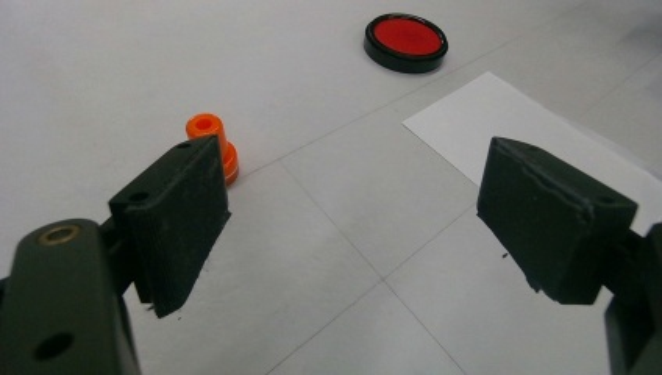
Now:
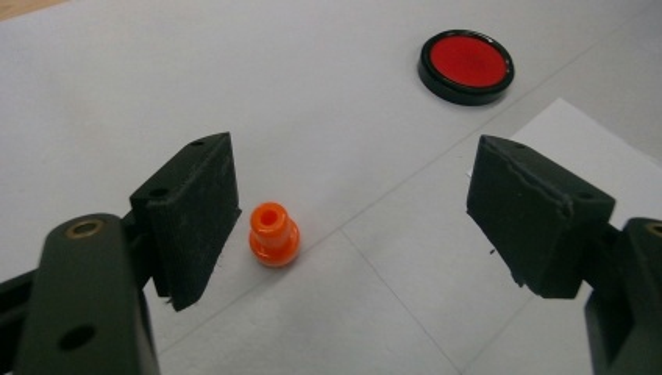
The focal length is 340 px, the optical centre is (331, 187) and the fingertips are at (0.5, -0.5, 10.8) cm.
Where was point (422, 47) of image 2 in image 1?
[367, 26]
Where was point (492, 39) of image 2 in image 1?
[427, 21]
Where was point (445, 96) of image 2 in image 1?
[387, 64]
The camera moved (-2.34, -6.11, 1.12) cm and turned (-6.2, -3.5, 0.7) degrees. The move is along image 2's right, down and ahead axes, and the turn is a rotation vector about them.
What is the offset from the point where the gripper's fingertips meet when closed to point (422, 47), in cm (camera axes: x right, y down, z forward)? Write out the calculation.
Match in image 1: (367, 26)
Lens distortion: small
Without the rotation = (367, 26) rotated by (6.2, 3.5, -0.7) degrees = (389, -24)
Shift in y = -24 - 47 = -71 px
Pixels from centre = -24 - 187 = -211 px
Depth = (focal length * move down - pixels from centre * move ahead) / shift = (340 * (-6.11) - (-211) * 1.12) / (-71) = (-2077.4 - (-236.32)) / (-71) = -1841.08 / (-71) = 25.9 cm
Right of the camera = (x - centre x) * depth / focal length = (422 - 331) * 25.9 / 340 = 6.9 cm
Down from the camera = (y - centre y) * depth / focal length = (47 - 187) * 25.9 / 340 = -10.7 cm
Offset = (right, down, depth) - fingertips = (6.9, -10.7, 25.9) - (0.5, -0.5, 10.8) = (6.4, -10.2, 15.1) cm
Would closing now pinch that exact spot? no
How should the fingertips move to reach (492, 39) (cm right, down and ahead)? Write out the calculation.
Match in image 1: (427, 21)
Lens distortion: small
Without the rotation = (427, 21) rotated by (6.2, 3.5, -0.7) degrees = (454, -33)
Shift in y = -33 - 39 = -72 px
Pixels from centre = -33 - 187 = -220 px
Depth = (focal length * move down - pixels from centre * move ahead) / shift = (340 * (-6.11) - (-220) * 1.12) / (-72) = (-2077.4 - (-246.4)) / (-72) = -1831 / (-72) = 25.4 cm
Right of the camera ~ 12.2 cm
Down from the camera ~ -11.2 cm
Offset = (right, down, depth) - fingertips = (12.2, -11.2, 25.4) - (0.5, -0.5, 10.8) = (11.7, -10.7, 14.6) cm
Would closing now pinch that exact spot? no
